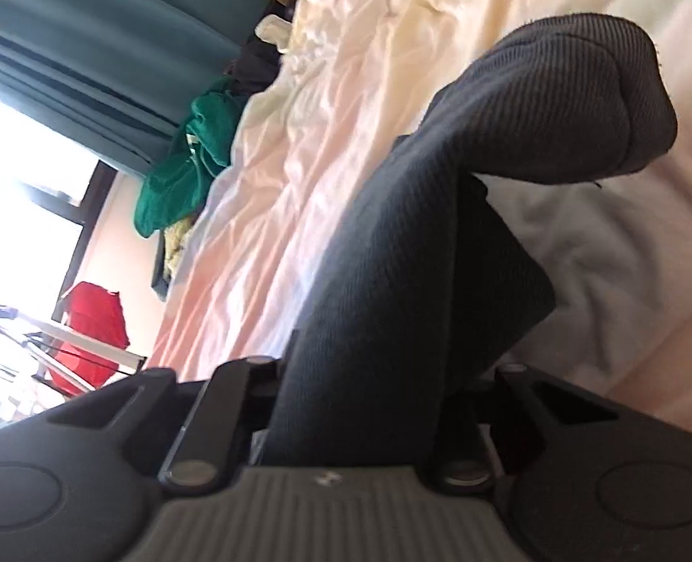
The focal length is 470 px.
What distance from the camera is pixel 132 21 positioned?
4.864ft

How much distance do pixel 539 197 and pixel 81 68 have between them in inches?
72.68

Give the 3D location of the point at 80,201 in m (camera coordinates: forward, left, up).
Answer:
(1.771, 1.154, 0.322)

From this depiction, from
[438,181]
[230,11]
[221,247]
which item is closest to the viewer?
[438,181]

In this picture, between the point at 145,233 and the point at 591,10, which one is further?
the point at 145,233

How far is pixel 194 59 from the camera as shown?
162.5 cm

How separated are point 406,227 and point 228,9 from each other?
1955mm

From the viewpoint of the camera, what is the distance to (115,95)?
1.545 meters

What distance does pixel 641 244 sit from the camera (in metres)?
0.136

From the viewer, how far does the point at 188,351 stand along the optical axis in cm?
56.1

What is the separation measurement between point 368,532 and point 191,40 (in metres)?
1.926

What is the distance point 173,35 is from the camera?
61.49 inches

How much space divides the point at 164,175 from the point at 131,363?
0.696m

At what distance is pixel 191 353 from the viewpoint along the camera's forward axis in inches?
21.35

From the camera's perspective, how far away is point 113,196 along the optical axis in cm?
177.8

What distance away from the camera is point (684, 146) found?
0.126 metres

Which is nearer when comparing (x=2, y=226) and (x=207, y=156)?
(x=207, y=156)

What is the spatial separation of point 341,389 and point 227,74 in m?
1.583

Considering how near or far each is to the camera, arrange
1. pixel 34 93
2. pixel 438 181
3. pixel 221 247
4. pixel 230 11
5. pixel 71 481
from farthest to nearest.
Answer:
pixel 230 11
pixel 34 93
pixel 221 247
pixel 438 181
pixel 71 481

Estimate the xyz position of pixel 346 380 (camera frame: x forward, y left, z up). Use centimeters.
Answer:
(7.0, 0.0, -1.5)

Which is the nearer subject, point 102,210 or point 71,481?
point 71,481

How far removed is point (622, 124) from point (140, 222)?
1.730 metres

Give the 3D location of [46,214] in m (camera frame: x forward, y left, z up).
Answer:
(1.766, 1.337, 0.266)
